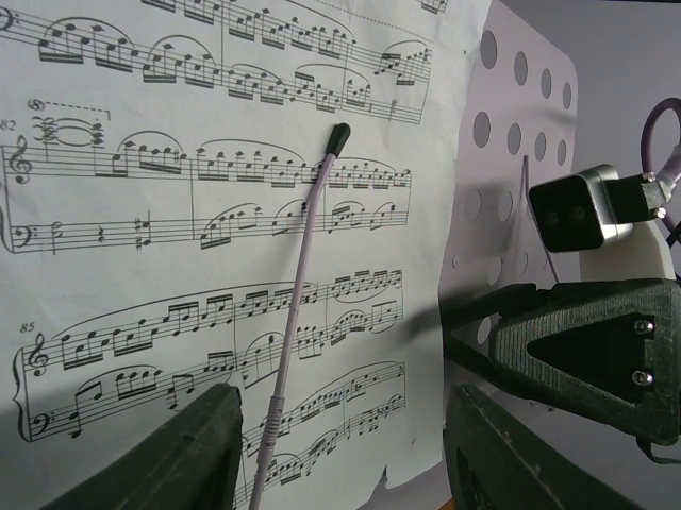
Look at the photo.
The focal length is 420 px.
What do the fingertips have to move, sideways, up/down and forward/back, to reach the white sheet music? -> left 4.8 cm; up 5.7 cm; forward 4.5 cm
